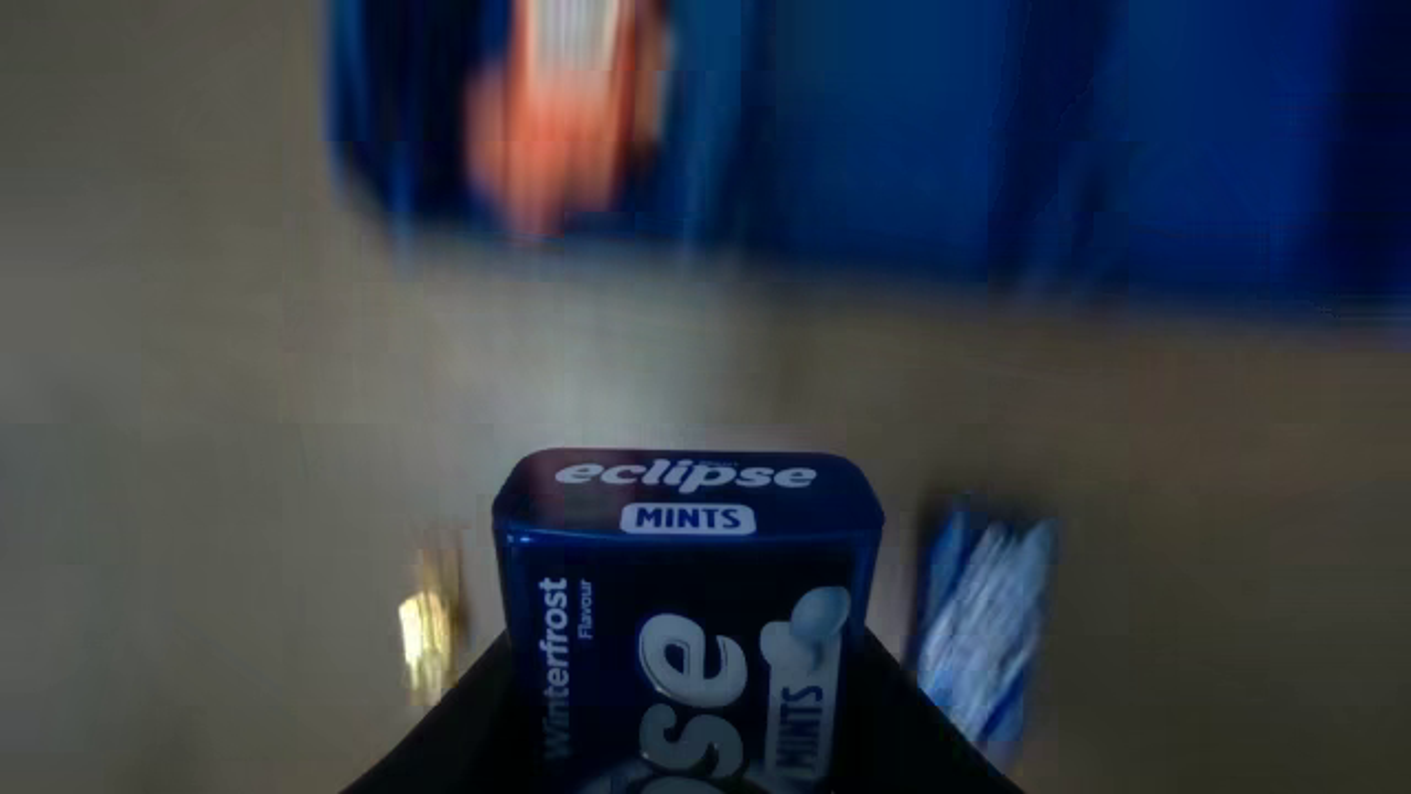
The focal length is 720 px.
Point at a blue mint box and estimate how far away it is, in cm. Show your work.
Position in the image: (688, 559)
Endpoints: (508, 621), (863, 621)
Size in pixels = 863 - 508 = 355 px
Actual size ~ 3.2 cm
Distance from the camera = focal length * actual size / size in pixels = 720 * 3.2 / 355 = 6.5 cm
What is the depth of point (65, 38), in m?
0.262
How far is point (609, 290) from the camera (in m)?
0.255
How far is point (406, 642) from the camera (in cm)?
26.8
